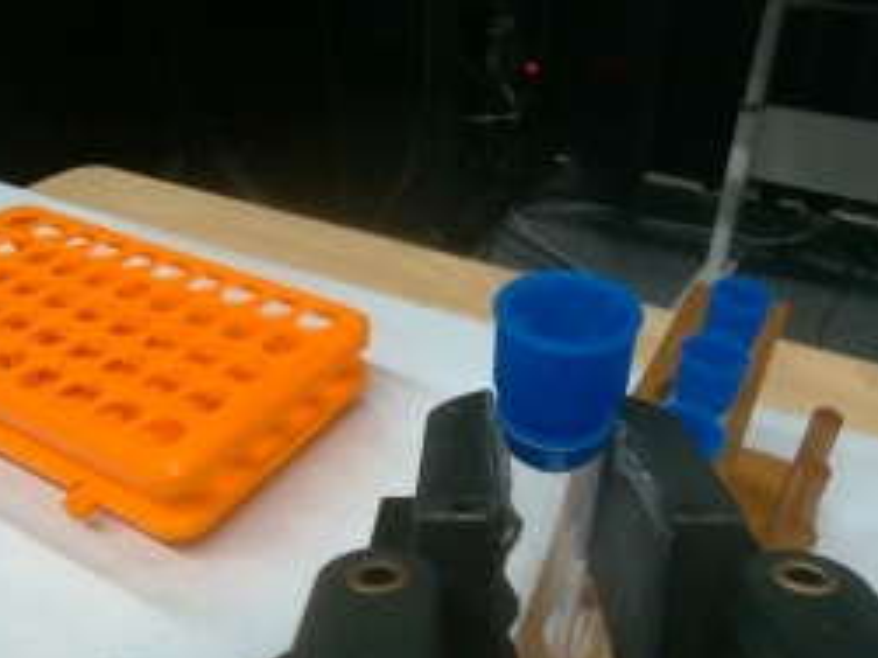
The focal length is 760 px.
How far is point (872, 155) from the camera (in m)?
1.479
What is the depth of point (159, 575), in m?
0.282
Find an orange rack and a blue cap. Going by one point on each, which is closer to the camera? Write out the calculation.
Orange rack: at (141, 369), depth ≈ 30.3 cm
Blue cap: at (568, 316), depth ≈ 8.0 cm
Depths: 8.0 < 30.3
Closer to the camera: blue cap
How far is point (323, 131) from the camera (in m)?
1.573
